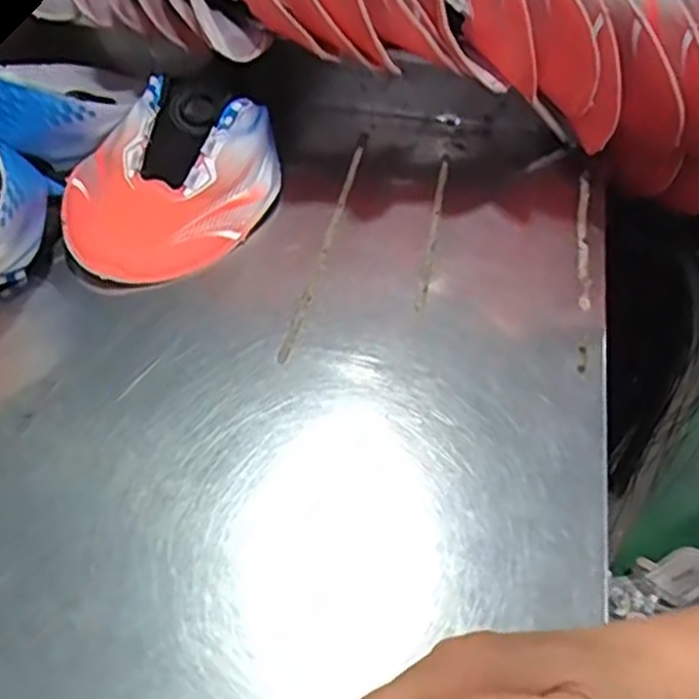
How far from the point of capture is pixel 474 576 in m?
0.411

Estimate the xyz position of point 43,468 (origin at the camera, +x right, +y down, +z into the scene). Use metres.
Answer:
(-0.175, 0.068, 0.450)

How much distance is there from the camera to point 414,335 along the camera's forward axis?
1.699 ft

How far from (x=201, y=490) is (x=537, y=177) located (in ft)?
1.274

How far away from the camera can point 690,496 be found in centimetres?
132.5

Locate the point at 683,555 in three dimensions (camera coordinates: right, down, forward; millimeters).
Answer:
(511, 316, 1186)

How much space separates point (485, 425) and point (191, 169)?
28.4 cm

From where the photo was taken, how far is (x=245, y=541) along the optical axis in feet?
1.384

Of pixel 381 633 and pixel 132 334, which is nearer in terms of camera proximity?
pixel 381 633

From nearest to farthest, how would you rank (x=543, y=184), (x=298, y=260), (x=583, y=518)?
1. (x=583, y=518)
2. (x=298, y=260)
3. (x=543, y=184)

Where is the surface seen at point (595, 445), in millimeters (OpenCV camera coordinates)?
(149, 58, 467)

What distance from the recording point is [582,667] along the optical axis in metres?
0.230

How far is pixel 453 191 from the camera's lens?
2.042 ft

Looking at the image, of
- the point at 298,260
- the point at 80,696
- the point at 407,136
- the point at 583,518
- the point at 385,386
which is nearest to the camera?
the point at 80,696

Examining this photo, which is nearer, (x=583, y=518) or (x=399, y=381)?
(x=583, y=518)

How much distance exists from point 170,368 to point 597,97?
1.185 feet

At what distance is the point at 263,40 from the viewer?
624 millimetres

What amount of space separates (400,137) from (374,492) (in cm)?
37.0

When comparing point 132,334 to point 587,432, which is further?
point 132,334

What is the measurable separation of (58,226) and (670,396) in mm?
606

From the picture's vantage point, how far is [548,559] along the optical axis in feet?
1.367

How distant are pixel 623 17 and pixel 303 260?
0.278 metres

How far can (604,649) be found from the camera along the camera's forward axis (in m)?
0.240
